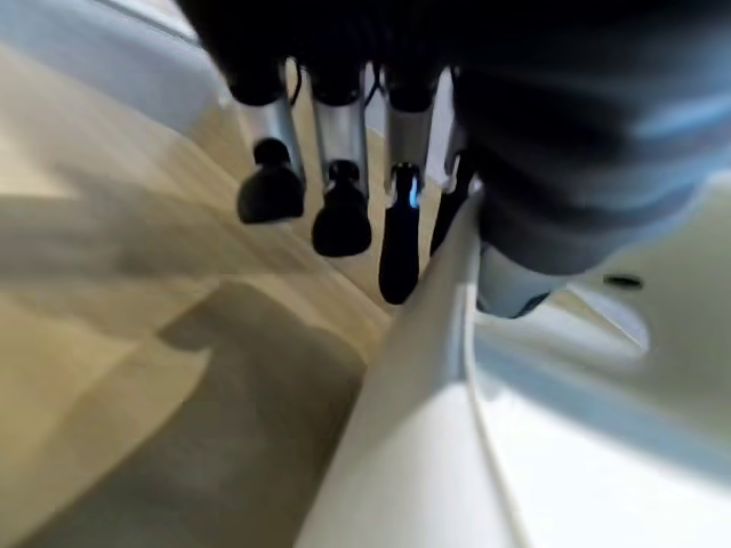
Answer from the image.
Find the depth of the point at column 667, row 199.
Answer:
The camera is 0.062 meters from the point at column 667, row 199.
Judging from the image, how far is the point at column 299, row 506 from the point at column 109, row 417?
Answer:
Roughly 0.066 meters.
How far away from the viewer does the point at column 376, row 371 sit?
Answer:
Its depth is about 0.096 meters.
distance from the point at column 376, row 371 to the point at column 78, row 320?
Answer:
About 0.104 meters, straight-line.
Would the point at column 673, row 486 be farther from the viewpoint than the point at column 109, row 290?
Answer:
yes
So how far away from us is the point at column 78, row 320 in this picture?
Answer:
I'd say 0.121 meters.
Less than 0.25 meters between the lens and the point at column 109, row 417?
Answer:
yes
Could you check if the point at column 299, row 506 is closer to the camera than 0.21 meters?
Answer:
yes
